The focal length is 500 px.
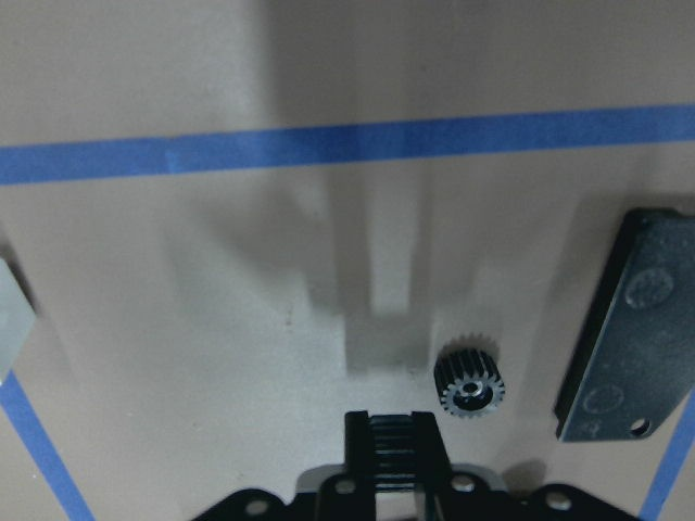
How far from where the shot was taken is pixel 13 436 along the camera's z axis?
177mm

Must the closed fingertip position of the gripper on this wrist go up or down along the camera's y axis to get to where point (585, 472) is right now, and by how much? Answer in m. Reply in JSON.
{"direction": "down", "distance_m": 0.029}

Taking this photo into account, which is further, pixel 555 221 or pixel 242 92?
pixel 555 221

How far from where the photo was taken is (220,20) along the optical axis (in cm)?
11.2

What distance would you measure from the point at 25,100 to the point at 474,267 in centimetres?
12.4

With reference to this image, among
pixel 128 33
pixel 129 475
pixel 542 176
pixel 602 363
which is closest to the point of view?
pixel 128 33

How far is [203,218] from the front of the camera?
137mm

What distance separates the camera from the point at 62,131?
12.3 centimetres

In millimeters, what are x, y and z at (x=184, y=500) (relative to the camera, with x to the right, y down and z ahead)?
(-67, 96, 202)

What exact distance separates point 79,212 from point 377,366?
0.101 metres

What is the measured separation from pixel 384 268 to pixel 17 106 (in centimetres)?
10.2

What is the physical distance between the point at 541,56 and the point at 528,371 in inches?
4.09

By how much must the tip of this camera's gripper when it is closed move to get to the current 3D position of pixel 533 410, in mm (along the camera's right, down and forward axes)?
(55, -3, 25)

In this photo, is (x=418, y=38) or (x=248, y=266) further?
(x=248, y=266)

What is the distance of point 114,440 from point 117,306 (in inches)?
2.41

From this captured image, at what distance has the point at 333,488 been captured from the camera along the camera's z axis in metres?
0.112

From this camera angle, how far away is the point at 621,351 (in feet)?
0.516

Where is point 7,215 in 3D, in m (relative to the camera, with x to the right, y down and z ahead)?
(-0.091, -0.013, 0.133)

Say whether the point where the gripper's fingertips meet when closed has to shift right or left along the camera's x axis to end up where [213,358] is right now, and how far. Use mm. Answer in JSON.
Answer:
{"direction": "left", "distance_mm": 57}

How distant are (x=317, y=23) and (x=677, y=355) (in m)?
0.147

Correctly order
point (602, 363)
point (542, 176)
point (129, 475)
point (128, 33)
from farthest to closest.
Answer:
point (129, 475) > point (602, 363) > point (542, 176) > point (128, 33)

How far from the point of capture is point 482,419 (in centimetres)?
18.6

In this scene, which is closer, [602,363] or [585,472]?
[602,363]

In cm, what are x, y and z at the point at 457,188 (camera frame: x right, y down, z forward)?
(2.9, -2.0, 13.7)

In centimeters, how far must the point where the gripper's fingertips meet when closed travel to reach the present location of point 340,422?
2.8

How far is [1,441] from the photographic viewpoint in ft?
0.584

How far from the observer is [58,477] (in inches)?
7.48
